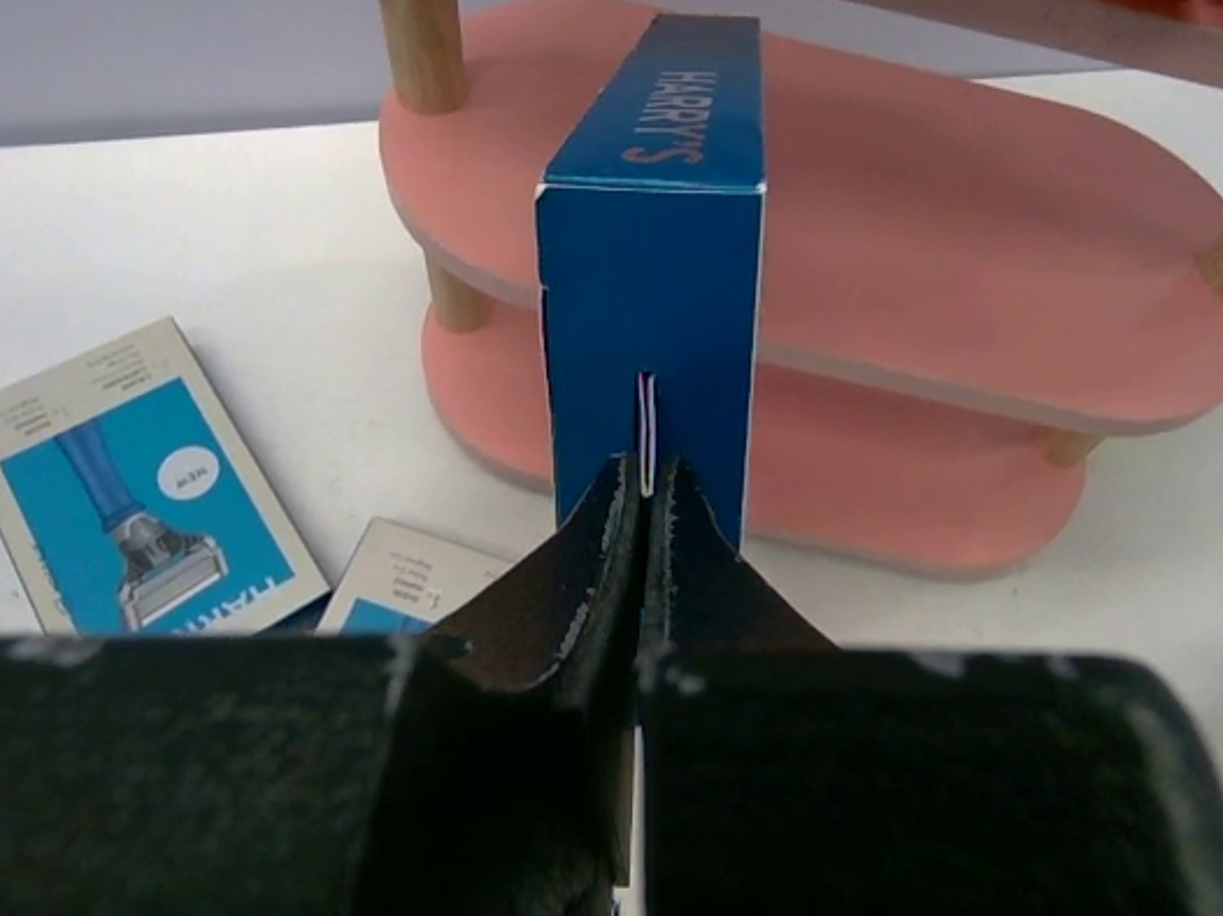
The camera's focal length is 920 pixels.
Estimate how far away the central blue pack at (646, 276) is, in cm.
14.3
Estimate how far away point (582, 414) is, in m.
0.157
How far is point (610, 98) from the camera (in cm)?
18.2
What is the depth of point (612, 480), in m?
0.128
